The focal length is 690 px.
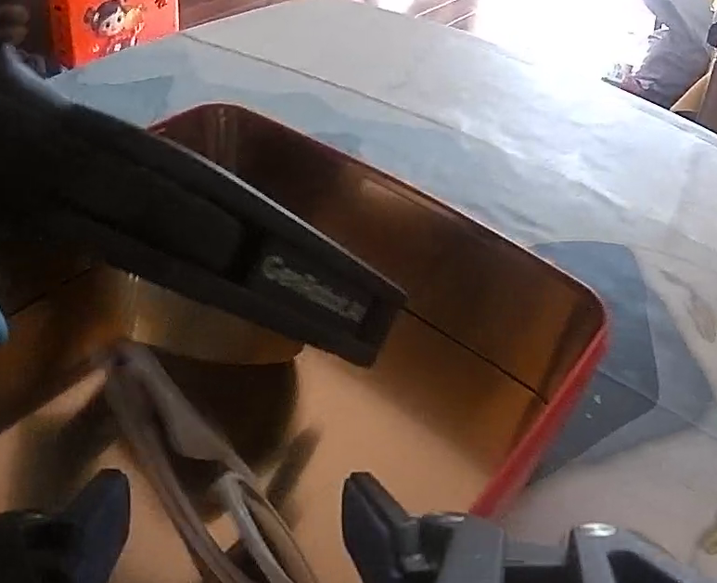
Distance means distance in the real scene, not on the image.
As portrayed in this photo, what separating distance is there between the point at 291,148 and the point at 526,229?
14.4cm

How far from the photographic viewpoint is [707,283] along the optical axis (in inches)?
13.60

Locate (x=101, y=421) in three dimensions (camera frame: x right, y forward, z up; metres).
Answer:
(-0.089, 0.227, -0.046)

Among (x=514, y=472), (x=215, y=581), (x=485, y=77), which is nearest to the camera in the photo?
(x=514, y=472)

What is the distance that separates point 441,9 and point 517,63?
2805mm

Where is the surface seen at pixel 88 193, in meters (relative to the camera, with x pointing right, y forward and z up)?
(-0.040, 0.098, 0.015)

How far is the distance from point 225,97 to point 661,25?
2289 millimetres

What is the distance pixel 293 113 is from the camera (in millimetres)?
420

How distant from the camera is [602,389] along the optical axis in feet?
0.905

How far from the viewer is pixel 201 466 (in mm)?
221

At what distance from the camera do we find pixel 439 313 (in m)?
0.269

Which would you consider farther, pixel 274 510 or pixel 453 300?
pixel 453 300

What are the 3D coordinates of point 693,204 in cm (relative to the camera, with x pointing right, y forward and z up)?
(21.8, 40.8, 5.7)

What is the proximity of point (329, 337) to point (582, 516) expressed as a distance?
14.2cm

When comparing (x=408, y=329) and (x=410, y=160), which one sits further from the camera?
(x=410, y=160)

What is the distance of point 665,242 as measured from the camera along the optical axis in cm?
36.9

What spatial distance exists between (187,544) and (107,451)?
1.81 inches

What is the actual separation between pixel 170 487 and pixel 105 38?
2.234 metres

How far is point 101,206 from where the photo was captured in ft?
0.329

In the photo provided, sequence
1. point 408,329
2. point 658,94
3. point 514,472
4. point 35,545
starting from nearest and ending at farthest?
1. point 35,545
2. point 514,472
3. point 408,329
4. point 658,94

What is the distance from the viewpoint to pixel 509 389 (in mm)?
257

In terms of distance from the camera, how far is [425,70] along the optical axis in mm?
498
